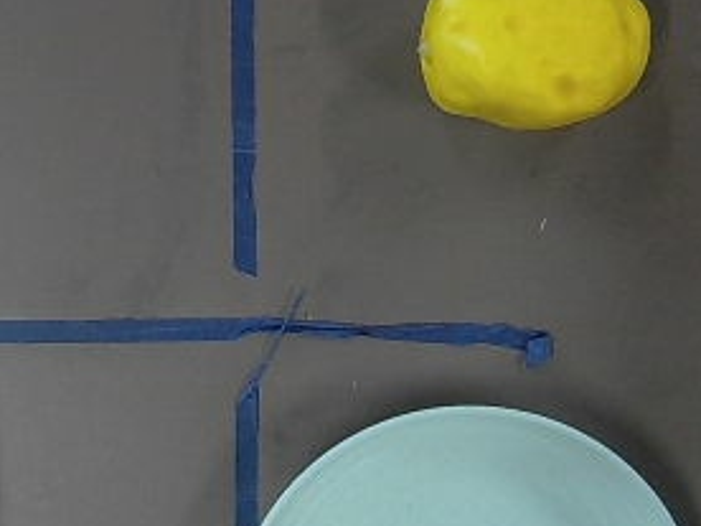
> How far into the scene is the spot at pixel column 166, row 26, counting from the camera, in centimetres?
49.7
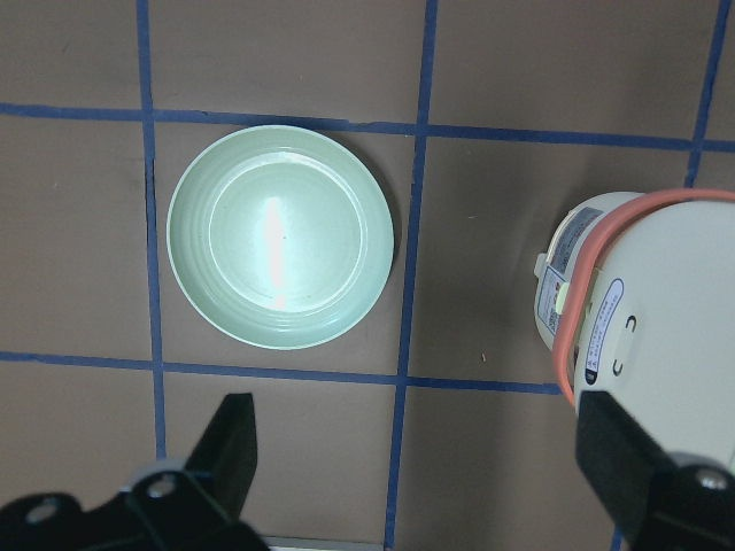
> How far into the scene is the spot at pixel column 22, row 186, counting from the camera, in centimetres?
48.9
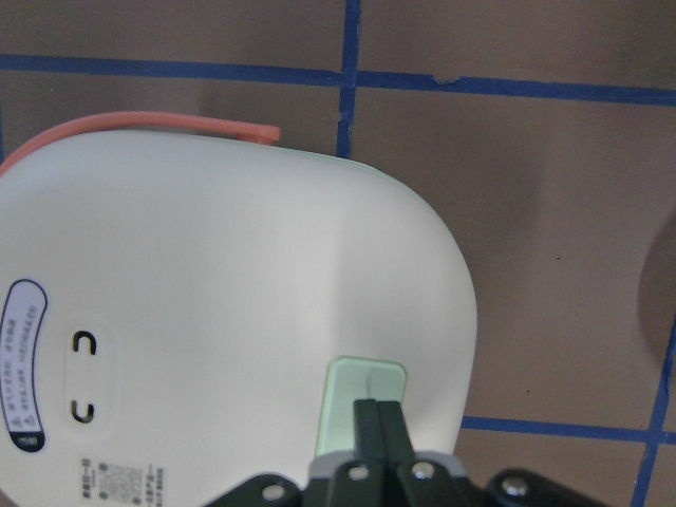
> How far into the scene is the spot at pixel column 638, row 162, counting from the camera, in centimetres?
31.6
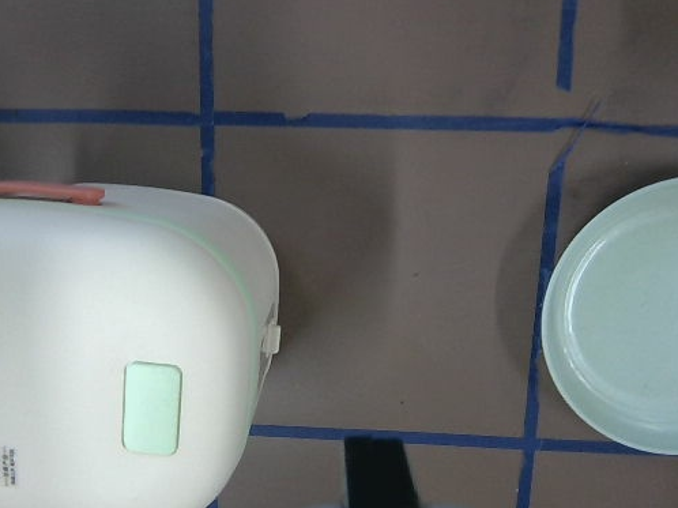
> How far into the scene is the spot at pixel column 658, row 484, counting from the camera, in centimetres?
48.2
